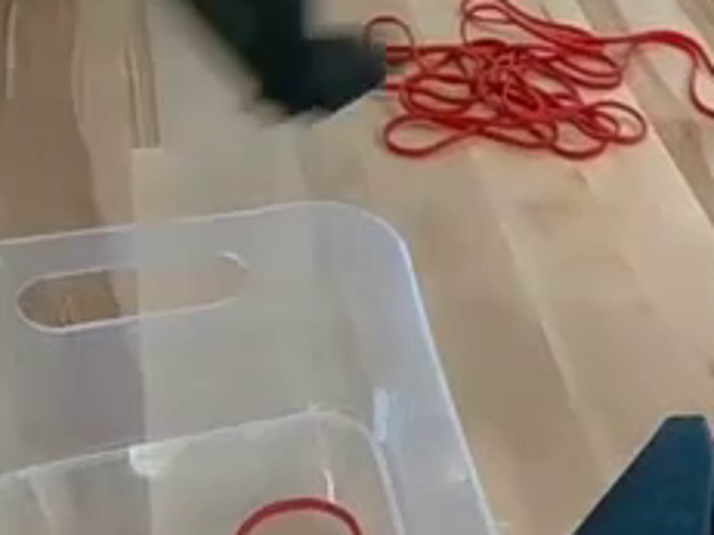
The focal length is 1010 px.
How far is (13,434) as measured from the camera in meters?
0.337

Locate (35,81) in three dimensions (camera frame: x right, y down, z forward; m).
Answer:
(-0.130, -0.078, 0.473)

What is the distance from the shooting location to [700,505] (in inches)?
2.91

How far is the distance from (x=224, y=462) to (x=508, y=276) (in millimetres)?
124

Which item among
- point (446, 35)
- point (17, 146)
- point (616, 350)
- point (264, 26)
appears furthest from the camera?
point (446, 35)

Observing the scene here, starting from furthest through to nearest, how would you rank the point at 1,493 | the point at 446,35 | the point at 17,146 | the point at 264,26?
the point at 446,35 > the point at 17,146 > the point at 1,493 > the point at 264,26

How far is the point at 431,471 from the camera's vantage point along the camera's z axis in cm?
29.8

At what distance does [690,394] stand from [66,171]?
10.05 inches

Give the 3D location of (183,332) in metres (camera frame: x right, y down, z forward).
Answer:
(-0.048, 0.019, 0.316)

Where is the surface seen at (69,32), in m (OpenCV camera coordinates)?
(-0.123, -0.106, 0.502)

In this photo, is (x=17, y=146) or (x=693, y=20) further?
(x=693, y=20)

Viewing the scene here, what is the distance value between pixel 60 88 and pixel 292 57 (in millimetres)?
237

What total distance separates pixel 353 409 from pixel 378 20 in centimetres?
24.0

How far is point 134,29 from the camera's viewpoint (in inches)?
19.85

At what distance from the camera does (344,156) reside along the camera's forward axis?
0.435 m

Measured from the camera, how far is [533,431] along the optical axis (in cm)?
32.9

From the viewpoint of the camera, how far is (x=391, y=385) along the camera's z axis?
0.321 meters

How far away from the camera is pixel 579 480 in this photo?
0.313 m

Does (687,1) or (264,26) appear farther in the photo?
(687,1)

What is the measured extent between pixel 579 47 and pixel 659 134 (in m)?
0.072

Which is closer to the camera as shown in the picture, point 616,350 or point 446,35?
point 616,350

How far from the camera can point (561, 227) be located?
0.400m

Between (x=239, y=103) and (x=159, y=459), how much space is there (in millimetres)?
186
